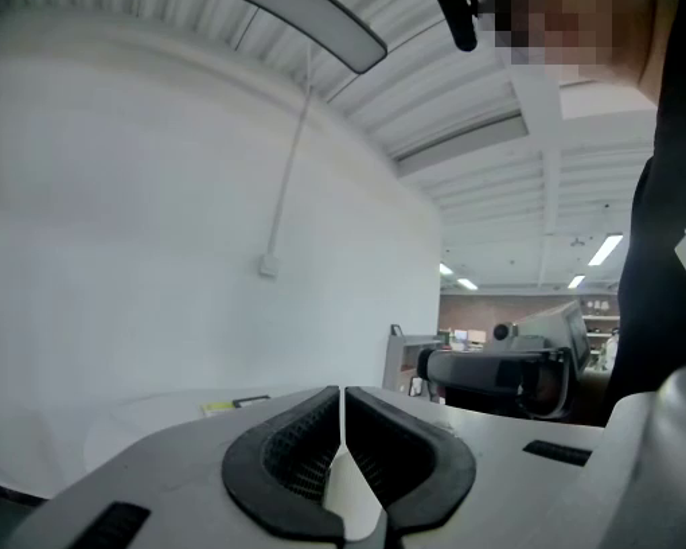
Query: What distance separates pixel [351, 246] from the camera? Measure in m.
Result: Roughly 1.299 m
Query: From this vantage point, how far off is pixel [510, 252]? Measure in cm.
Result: Roughly 318.2 cm
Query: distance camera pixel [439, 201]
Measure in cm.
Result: Roughly 228.2 cm
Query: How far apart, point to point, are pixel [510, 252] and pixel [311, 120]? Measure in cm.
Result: Roughly 391.1 cm
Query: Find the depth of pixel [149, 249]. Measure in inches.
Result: Roughly 23.3 in
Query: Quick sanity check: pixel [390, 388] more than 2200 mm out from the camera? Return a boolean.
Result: False
